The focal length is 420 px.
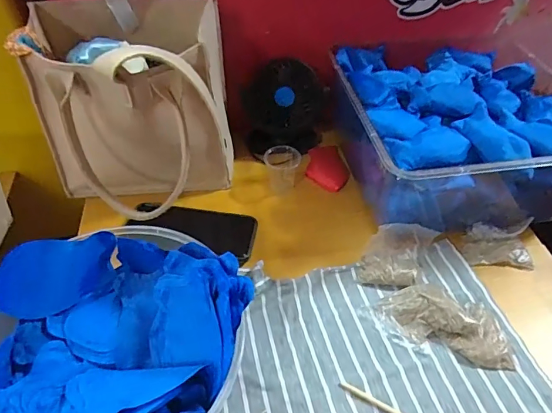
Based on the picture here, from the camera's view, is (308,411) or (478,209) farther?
(478,209)

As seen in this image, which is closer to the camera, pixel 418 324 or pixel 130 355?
pixel 130 355

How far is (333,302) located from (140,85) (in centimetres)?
31.5

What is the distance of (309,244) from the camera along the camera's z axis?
1.760ft

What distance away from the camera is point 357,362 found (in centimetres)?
43.5

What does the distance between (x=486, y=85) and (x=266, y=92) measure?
30.7 cm

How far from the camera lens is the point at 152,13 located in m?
0.534

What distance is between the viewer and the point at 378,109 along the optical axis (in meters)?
0.538

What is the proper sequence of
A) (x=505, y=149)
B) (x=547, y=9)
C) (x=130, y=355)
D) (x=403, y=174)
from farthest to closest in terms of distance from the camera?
1. (x=547, y=9)
2. (x=505, y=149)
3. (x=403, y=174)
4. (x=130, y=355)

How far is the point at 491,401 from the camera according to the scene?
1.343ft

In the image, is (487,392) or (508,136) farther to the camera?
(508,136)

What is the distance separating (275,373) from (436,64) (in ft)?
1.568

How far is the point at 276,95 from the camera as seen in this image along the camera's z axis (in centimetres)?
60.8

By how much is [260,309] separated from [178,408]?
14.4 cm

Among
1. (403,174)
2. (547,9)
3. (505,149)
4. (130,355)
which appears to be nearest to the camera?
(130,355)

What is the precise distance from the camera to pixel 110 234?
0.421 meters

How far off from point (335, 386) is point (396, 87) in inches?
15.11

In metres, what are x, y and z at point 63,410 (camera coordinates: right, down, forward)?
(-0.178, 0.172, 0.354)

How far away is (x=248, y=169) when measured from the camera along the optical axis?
636mm

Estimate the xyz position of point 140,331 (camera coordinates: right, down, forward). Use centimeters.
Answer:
(-12.7, 11.7, 39.5)

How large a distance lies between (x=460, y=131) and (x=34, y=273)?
0.473 metres

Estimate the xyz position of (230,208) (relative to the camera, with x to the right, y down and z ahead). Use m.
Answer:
(-0.063, 0.003, 0.580)

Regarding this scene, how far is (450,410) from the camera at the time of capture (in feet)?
1.323
